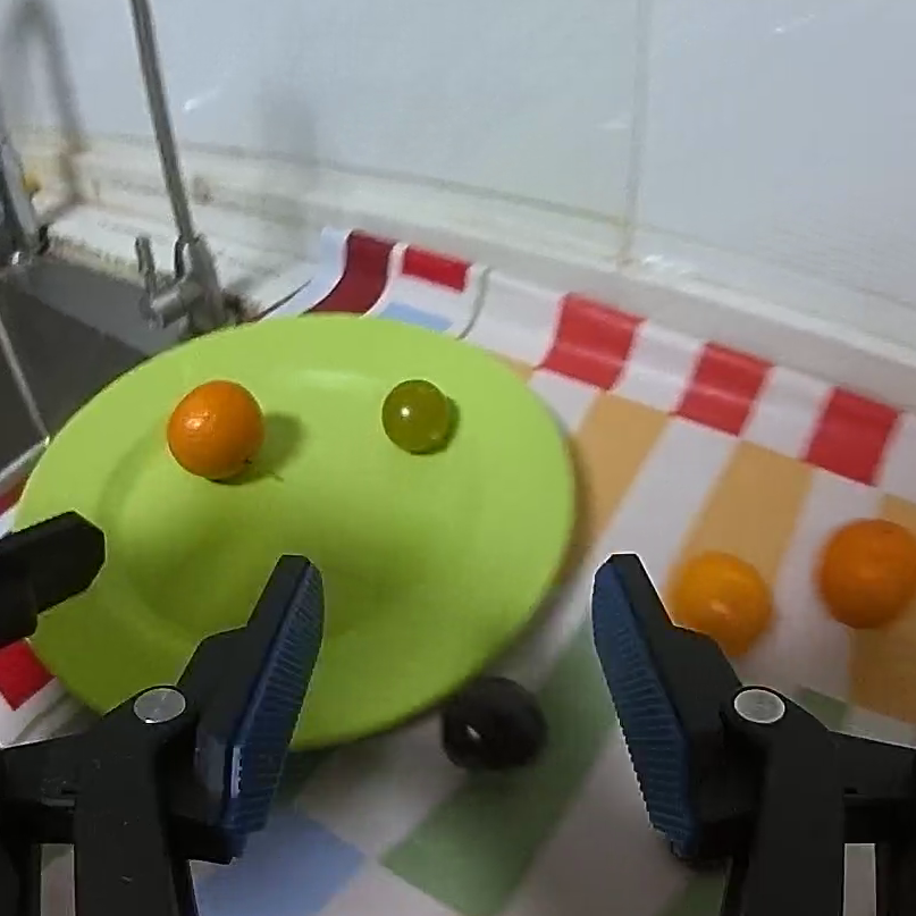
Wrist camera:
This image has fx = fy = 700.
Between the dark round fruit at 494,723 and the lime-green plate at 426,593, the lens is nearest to the dark round fruit.
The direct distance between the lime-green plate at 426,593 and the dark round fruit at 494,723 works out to 2.4 inches.
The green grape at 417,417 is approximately 1.3 inches in width.
